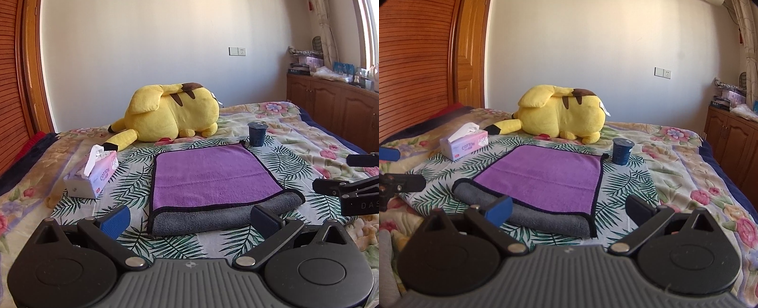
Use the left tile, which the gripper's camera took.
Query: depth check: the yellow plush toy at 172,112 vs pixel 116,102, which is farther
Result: pixel 116,102
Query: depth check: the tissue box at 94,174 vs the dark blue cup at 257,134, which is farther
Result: the dark blue cup
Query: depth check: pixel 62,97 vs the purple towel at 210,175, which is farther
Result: pixel 62,97
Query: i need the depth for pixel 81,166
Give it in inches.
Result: about 16.1 in
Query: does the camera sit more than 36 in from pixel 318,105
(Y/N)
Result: Y
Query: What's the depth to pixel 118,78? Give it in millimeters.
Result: about 1537 mm
